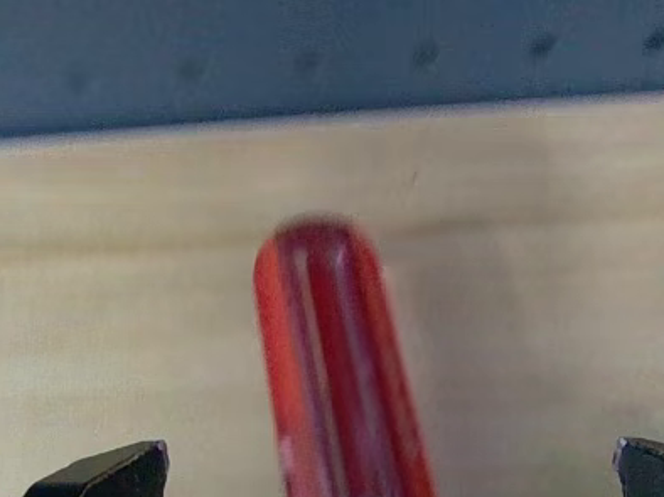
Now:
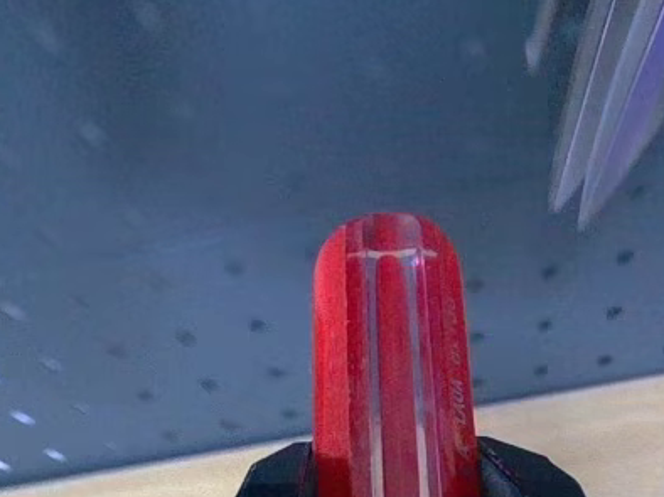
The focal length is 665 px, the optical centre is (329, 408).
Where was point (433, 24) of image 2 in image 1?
out of view
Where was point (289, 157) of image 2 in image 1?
out of view
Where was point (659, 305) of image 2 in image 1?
out of view
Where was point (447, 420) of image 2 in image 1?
moved
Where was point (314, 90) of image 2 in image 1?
out of view
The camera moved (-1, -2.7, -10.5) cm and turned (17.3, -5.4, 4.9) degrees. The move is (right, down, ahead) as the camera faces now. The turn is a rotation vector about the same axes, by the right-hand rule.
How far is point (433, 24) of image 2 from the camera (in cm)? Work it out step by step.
Same point in image 1: out of view, so can't triangulate
Depth by eye ≈ 16.4 cm
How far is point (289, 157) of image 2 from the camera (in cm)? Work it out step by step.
Same point in image 1: out of view, so can't triangulate
Depth by eye ≈ 18.9 cm
